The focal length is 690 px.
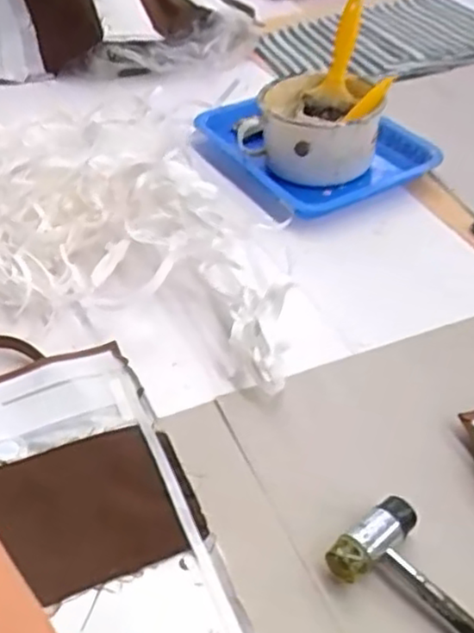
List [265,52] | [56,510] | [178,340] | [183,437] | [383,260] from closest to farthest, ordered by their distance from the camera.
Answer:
[56,510] < [183,437] < [178,340] < [383,260] < [265,52]

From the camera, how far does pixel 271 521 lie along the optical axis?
51.4 centimetres

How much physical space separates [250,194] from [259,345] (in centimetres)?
32.0

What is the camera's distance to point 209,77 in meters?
1.127

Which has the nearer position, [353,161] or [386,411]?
[386,411]

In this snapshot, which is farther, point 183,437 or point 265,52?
point 265,52

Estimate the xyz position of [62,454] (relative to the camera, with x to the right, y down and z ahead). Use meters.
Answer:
(-0.141, 0.111, 0.552)

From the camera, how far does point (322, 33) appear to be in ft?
3.981

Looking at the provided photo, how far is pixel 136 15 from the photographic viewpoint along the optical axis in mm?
1148

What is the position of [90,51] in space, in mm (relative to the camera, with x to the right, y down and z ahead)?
(-238, -428, 1102)

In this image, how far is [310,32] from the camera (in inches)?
48.87

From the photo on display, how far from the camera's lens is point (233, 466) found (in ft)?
1.796

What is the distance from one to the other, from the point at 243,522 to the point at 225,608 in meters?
0.068

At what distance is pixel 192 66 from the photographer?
3.733 feet

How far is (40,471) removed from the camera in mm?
539

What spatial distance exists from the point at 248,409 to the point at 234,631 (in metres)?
0.197

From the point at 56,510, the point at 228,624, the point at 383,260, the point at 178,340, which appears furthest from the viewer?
the point at 383,260

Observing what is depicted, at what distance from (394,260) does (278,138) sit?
222 mm

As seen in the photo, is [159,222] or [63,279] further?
[159,222]

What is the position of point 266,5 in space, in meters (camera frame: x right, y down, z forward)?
(0.059, -0.616, 1.368)

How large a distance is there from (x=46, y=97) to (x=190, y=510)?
32.50 inches

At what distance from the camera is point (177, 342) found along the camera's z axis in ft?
2.176

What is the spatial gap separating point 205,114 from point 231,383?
1.575ft
